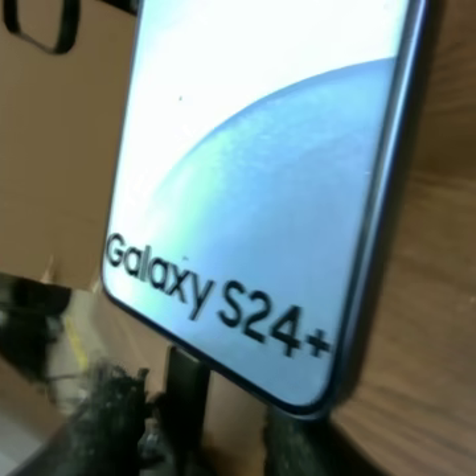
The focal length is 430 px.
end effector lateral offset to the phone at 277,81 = Right: 12 mm
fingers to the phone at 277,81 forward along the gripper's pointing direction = 8 mm
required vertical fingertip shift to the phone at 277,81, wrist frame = Up: 65 mm
